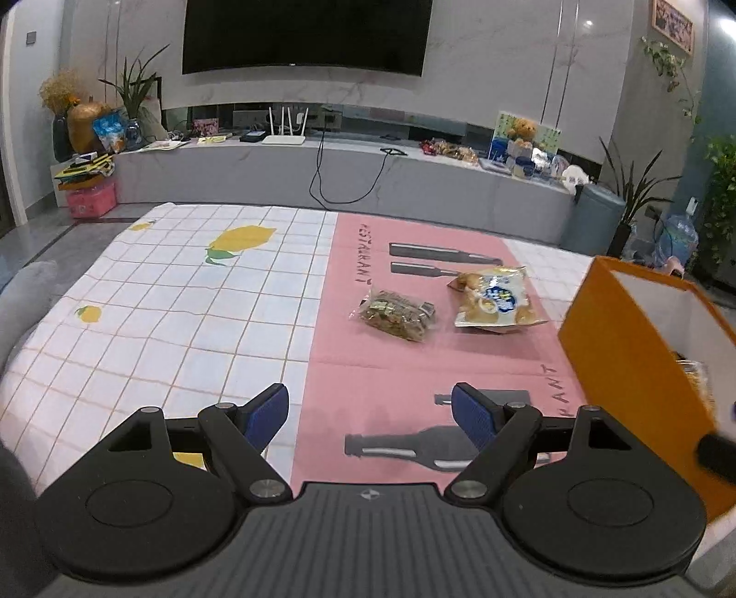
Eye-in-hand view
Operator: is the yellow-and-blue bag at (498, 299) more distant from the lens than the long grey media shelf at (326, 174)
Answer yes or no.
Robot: No
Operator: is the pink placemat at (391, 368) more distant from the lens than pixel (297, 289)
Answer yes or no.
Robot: No
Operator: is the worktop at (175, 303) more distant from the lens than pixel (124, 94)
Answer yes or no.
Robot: No
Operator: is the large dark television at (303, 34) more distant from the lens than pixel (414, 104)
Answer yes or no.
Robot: No
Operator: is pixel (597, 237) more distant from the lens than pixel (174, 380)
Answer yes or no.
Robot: Yes
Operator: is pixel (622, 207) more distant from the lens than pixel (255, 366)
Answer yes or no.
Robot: Yes
